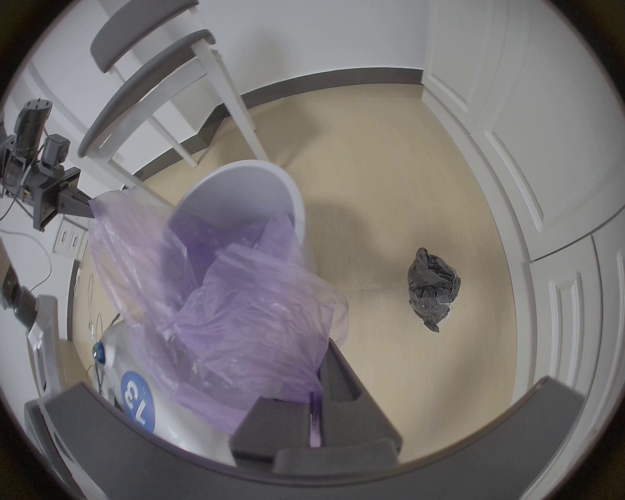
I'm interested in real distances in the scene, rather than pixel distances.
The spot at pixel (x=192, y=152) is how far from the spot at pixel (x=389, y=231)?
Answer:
100.4 centimeters
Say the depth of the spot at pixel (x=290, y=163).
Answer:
51.9 centimeters
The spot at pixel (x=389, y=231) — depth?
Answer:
38.2 centimeters
